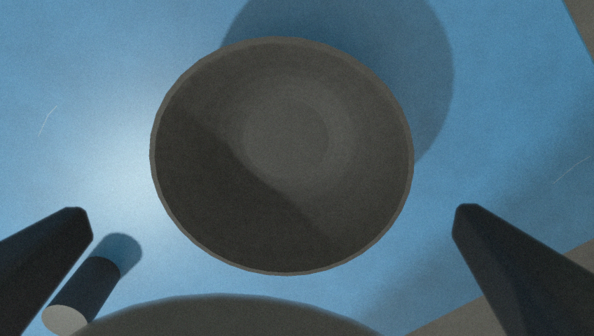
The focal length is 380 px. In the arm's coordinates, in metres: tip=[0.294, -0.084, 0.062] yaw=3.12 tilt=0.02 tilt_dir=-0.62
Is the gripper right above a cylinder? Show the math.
Cylinder: pixel (81, 296)
Going straight down, the gripper lands at: (290, 95)
Offset right in the image ≈ -0.151 m
Offset up in the image ≈ -0.135 m
Image right, in the arm's axes = (cos(yaw), sin(yaw)) = (cos(3.12), sin(3.12)) = (-1.000, 0.022)
Image up, in the arm's axes = (-sin(yaw), cos(yaw)) = (-0.022, -1.000)
Move = offset right × image right + offset up × image up = -0.151 × (-1.000, 0.022) + (-0.135) × (-0.022, -1.000) = (0.154, 0.132) m
New position = tip + move = (0.294, -0.084) + (0.154, 0.132) = (0.448, 0.048) m
Length of the move = √(0.154² + 0.132²) = 0.203 m
Lined up (within 0.02 m)? 0.203 ≥ 0.02, so no
